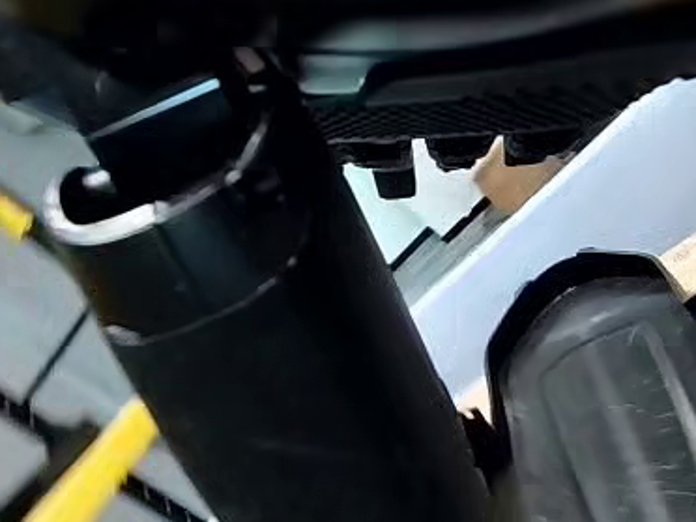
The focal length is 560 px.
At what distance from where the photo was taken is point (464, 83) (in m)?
0.059

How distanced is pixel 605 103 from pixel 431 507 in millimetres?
52

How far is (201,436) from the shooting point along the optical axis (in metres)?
0.059

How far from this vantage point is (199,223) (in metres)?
0.052

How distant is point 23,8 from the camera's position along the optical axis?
0.173 ft

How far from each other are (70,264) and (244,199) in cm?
1.9

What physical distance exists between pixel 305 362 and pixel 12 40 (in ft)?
0.133

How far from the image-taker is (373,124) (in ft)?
0.225

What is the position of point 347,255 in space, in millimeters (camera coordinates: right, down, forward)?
(0, -1, 59)

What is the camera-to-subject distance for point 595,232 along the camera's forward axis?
0.382 meters

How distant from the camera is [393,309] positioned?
0.210 feet

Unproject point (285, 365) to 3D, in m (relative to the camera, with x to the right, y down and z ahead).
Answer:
(-0.006, 0.010, 0.056)

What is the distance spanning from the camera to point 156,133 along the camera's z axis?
5.5 cm

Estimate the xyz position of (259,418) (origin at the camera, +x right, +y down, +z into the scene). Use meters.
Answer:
(-0.009, 0.016, 0.057)

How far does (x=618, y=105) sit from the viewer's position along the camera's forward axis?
0.066m

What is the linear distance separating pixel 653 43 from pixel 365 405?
0.154 feet

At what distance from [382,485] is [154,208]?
1.49 inches
